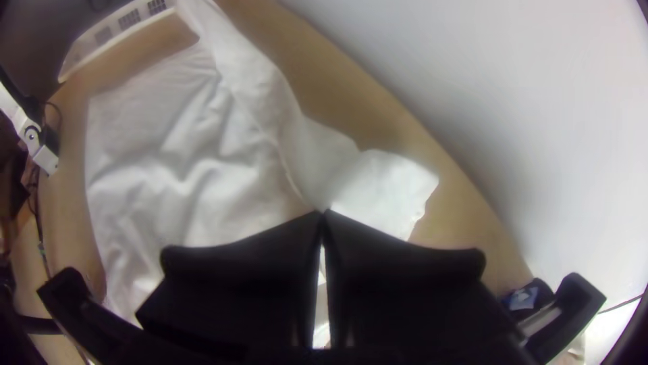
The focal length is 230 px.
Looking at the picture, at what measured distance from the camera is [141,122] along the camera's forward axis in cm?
30.2

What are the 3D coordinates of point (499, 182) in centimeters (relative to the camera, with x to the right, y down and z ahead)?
(39.8, 6.2, 41.7)

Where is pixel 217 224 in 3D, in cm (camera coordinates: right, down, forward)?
(-13.4, 8.7, 25.8)

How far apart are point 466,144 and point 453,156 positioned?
2.16 inches

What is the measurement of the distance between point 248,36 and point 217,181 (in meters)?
0.334

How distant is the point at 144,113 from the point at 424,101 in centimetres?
58.2

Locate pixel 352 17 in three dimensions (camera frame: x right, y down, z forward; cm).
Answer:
(7.2, -35.4, 52.3)

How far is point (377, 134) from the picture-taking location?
0.367 metres

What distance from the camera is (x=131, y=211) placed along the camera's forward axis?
0.778ft

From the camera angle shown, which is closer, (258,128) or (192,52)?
(258,128)

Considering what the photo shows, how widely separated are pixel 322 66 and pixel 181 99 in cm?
26.9

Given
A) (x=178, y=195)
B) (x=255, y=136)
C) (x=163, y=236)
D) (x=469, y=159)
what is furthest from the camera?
(x=469, y=159)

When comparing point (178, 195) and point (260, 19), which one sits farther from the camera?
point (260, 19)

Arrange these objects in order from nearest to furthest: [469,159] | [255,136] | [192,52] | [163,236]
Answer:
[163,236] < [255,136] < [192,52] < [469,159]

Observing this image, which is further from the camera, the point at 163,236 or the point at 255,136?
the point at 255,136

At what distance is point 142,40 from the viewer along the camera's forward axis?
1.317ft

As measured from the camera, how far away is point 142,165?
0.271 metres

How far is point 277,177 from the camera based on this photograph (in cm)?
30.3

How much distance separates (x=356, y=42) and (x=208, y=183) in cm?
49.9

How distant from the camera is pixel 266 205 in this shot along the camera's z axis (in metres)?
0.283

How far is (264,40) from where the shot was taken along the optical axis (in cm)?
43.8

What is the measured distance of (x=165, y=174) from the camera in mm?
273

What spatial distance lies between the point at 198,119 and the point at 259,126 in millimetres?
105
